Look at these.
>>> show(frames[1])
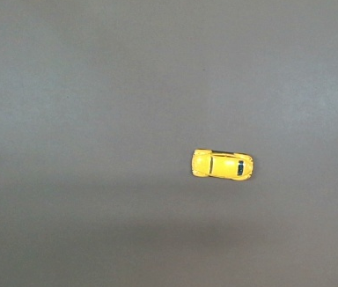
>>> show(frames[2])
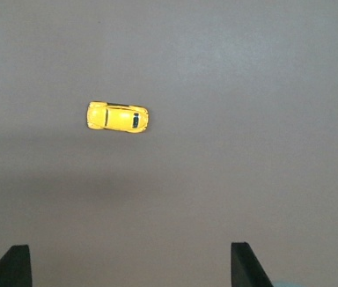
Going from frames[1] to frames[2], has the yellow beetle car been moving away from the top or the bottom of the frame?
the bottom
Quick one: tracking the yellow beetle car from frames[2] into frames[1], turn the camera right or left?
right
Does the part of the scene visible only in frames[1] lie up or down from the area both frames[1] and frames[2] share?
up
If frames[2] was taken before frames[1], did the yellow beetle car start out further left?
yes
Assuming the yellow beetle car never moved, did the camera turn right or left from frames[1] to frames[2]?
right
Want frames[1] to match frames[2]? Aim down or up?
down
